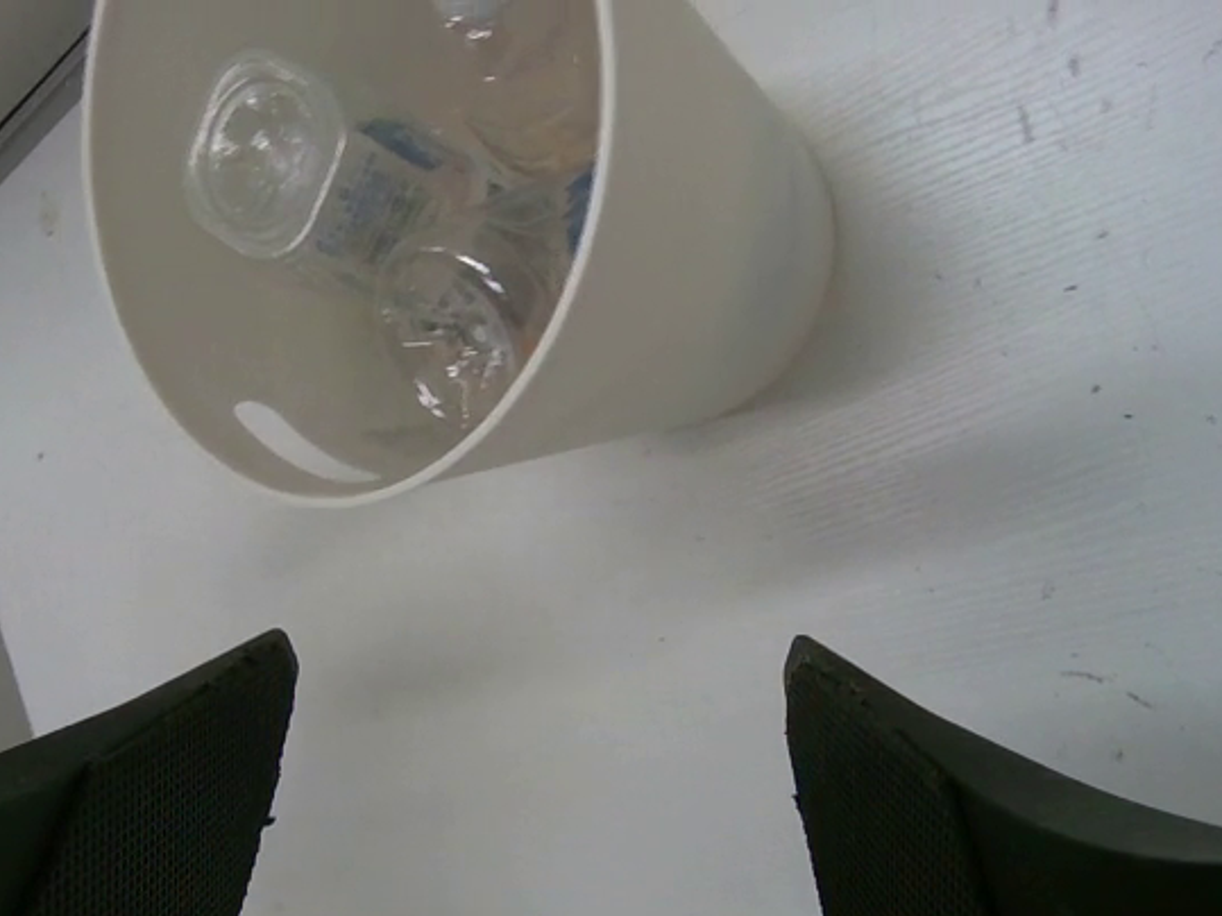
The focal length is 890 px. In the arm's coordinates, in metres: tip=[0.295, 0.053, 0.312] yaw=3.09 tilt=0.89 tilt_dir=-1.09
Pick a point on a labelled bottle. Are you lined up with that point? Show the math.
Labelled bottle: at (470, 289)
Spot straight below the gripper: (911, 511)
Gap right in the image: about -0.087 m
Gap up in the image: about 0.077 m
Image right, in the arm's axes = (cos(yaw), sin(yaw)) = (cos(3.09), sin(3.09)) = (-0.999, 0.052)
Image up, in the arm's axes = (-sin(yaw), cos(yaw)) = (-0.052, -0.999)
Move = gap right * image right + gap up * image up = -0.087 * (-0.999, 0.052) + 0.077 * (-0.052, -0.999) = (0.083, -0.081) m
New position = tip + move = (0.295, 0.053) + (0.083, -0.081) = (0.378, -0.028) m
Distance to move = sqrt(0.083^2 + (-0.081)^2) = 0.116 m
Lined up (within 0.02 m)? 0.116 >= 0.02, so no
